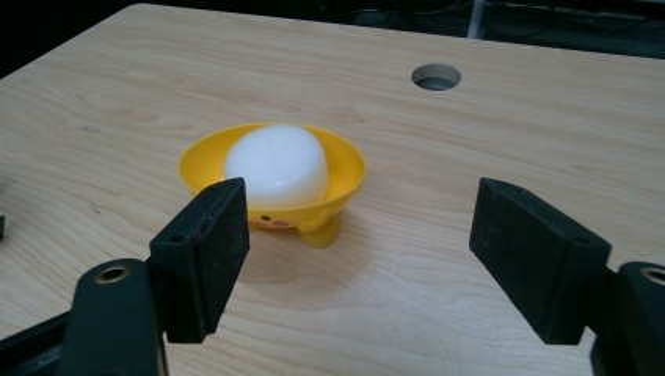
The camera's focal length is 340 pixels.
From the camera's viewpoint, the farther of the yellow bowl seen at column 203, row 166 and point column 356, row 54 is point column 356, row 54.
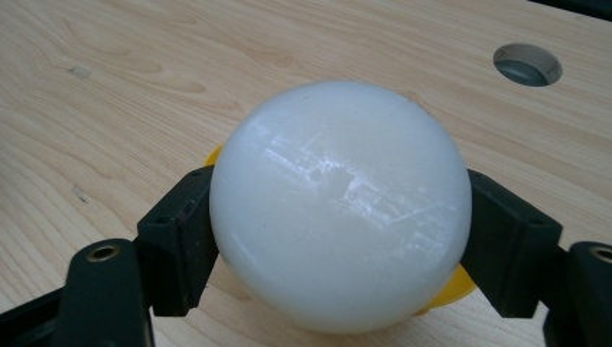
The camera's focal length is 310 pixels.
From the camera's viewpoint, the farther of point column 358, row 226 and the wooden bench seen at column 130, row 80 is the wooden bench seen at column 130, row 80.
